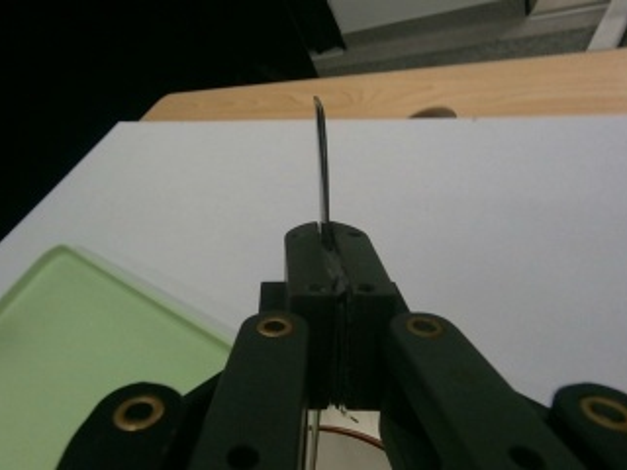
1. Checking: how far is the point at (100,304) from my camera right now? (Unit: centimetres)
37.6 cm
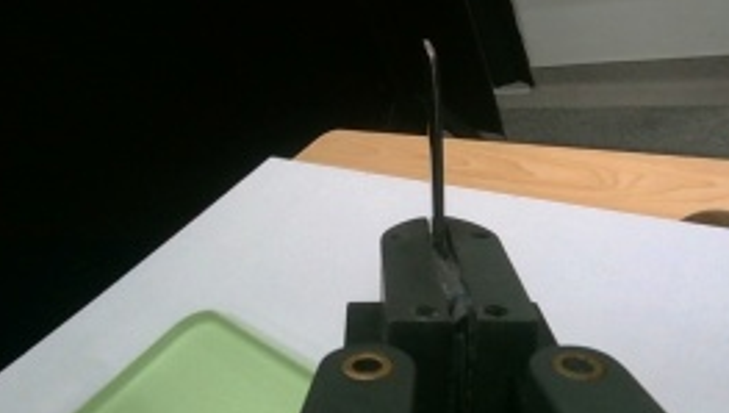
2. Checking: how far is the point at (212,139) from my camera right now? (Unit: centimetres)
128.5 cm
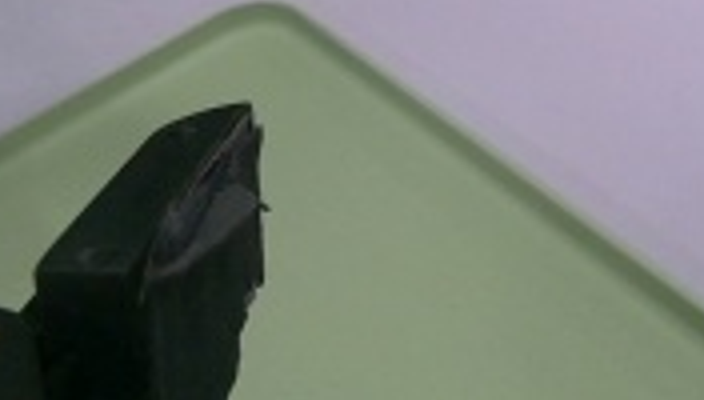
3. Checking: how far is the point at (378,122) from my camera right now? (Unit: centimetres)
39.7 cm
